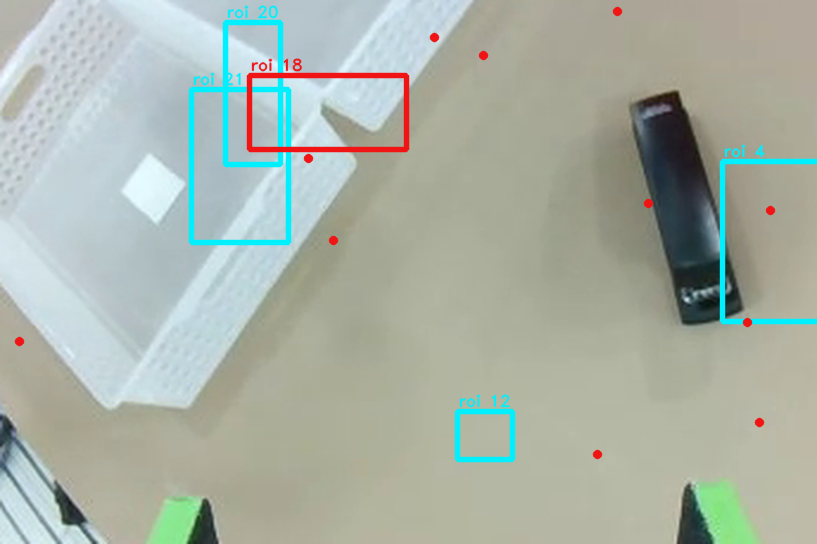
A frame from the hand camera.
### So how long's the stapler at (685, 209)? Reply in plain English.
The longest visible dimension of the stapler at (685, 209) is 12.1 centimetres.

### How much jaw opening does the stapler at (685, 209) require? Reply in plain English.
The stapler at (685, 209) has a width of 3.1 centimetres.

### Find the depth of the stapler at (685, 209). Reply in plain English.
The range from the camera to the stapler at (685, 209) is 41.1 centimetres.

